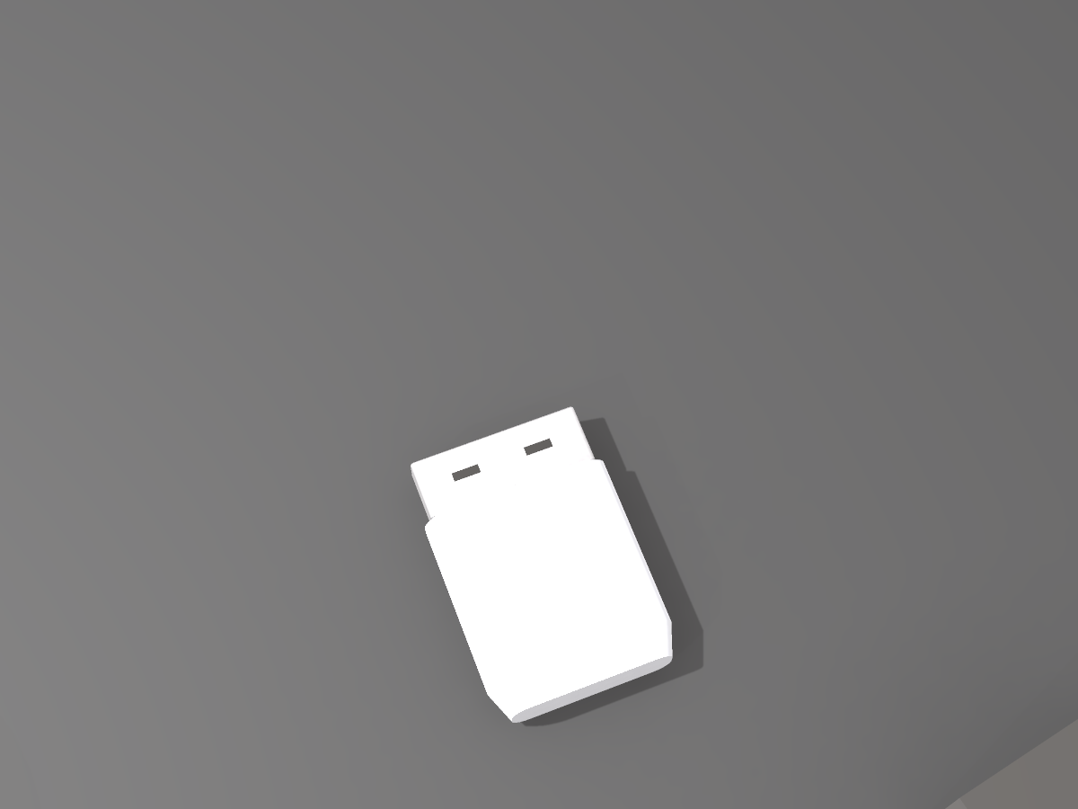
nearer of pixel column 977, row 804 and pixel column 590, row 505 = Pixel column 977, row 804
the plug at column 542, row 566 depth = 32.2 centimetres
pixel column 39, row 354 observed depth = 34.8 centimetres
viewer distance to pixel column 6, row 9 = 37.7 centimetres
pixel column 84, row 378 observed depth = 34.6 centimetres
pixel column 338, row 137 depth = 36.6 centimetres
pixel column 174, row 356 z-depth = 34.8 centimetres
